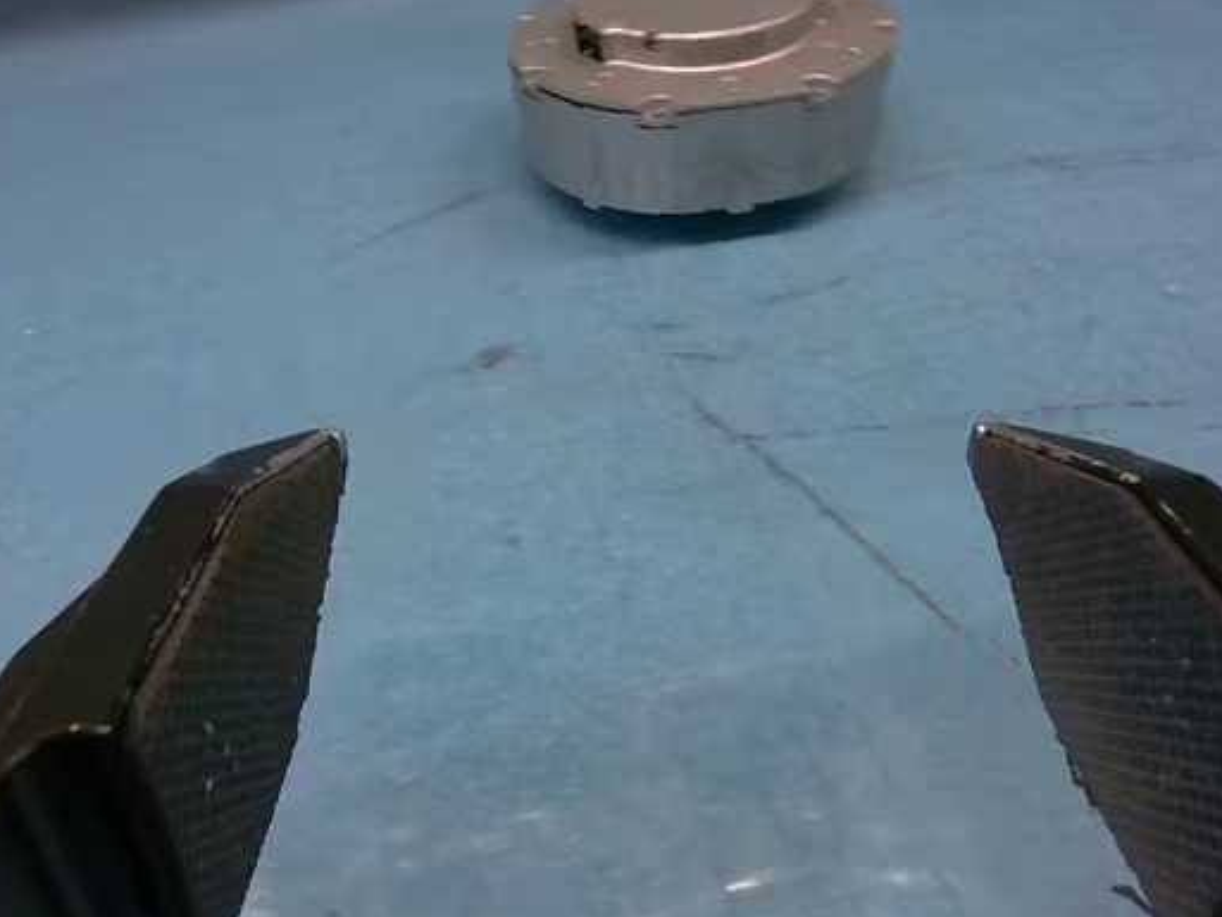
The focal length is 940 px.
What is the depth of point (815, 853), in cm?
11.8
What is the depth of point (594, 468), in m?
0.17
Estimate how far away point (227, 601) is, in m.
0.07
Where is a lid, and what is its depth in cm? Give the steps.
Pixel: (703, 13)
Edges: (513, 86), (884, 86)
Size in the image = 884 - 513 = 371 px
True size ≈ 8.9 cm
Distance = focal length * true size / size in the image = 940 * 8.9 / 371 = 22.5 cm
